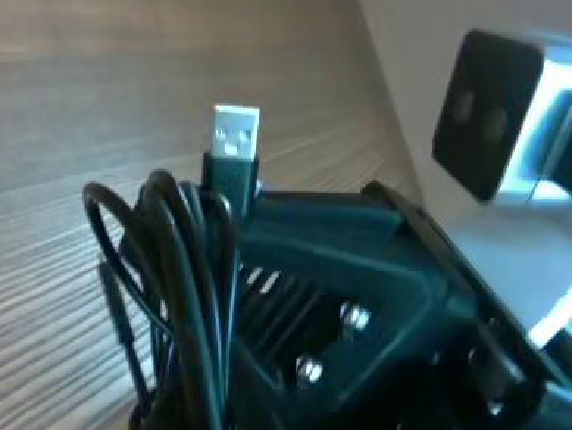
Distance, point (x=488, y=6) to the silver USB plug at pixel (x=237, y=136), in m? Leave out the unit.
0.709
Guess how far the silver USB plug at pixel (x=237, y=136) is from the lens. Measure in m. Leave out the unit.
0.117
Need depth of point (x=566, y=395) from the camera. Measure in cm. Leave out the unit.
11.3
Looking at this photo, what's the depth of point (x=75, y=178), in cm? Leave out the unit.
31.2
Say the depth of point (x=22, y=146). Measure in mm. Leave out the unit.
284
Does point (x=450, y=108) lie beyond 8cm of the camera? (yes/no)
yes
